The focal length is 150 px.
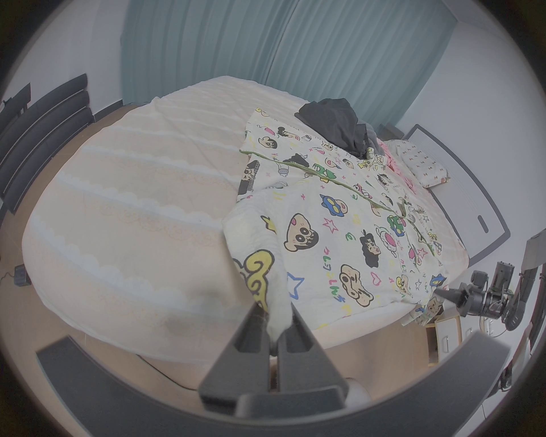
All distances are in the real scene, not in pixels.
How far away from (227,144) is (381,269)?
323 mm

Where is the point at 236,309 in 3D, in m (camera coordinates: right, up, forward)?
(-0.028, -0.072, 0.105)

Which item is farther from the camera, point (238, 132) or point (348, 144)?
point (348, 144)

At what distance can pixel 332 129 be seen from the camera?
42.3 cm

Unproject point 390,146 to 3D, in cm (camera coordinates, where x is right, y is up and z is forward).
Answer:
(119.9, 73.8, 114.6)

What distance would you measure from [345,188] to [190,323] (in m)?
0.294

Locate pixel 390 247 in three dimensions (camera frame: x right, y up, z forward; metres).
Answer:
(0.210, -0.050, 0.215)

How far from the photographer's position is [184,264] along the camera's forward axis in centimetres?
11.1

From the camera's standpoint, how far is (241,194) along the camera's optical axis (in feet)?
0.574

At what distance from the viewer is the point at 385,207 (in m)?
0.278

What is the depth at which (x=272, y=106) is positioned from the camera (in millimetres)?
498

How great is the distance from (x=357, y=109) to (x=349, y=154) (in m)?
1.586

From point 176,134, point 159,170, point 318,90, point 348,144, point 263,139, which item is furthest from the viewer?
point 318,90

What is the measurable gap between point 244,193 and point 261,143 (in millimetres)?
141

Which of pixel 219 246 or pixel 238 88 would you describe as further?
pixel 238 88

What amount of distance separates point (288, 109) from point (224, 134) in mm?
453

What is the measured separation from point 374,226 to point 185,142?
0.354 meters

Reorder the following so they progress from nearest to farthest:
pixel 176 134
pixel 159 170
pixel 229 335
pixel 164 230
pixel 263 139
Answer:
pixel 229 335
pixel 164 230
pixel 159 170
pixel 176 134
pixel 263 139

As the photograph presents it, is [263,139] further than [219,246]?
Yes

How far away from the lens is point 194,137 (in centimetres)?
22.2

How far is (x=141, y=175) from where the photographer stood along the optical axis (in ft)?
0.471

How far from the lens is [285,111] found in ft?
1.697

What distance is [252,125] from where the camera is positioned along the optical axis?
0.301m
